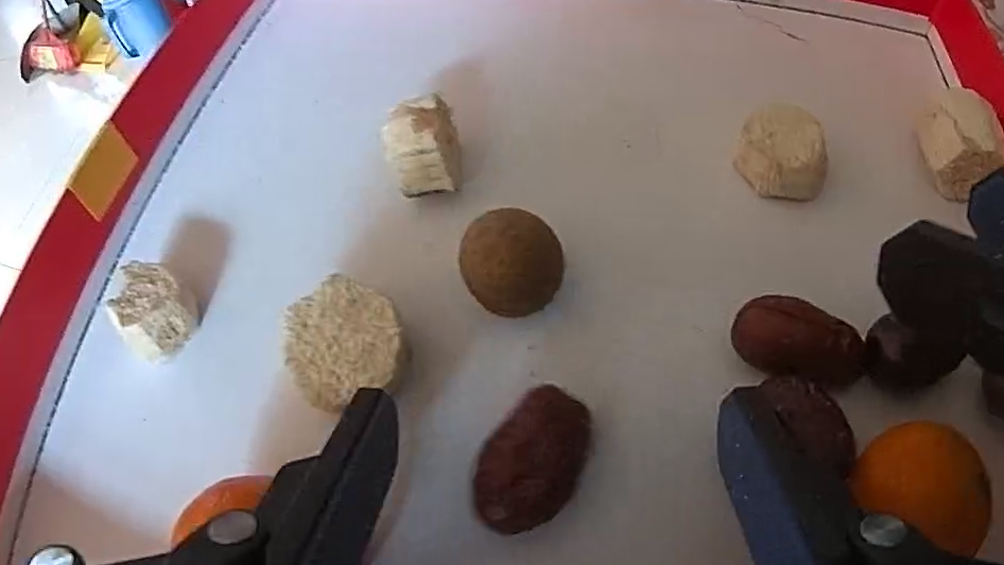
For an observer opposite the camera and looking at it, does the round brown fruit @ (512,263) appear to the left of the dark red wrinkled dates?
no
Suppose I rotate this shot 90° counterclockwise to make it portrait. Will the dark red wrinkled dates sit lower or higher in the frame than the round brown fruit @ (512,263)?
higher
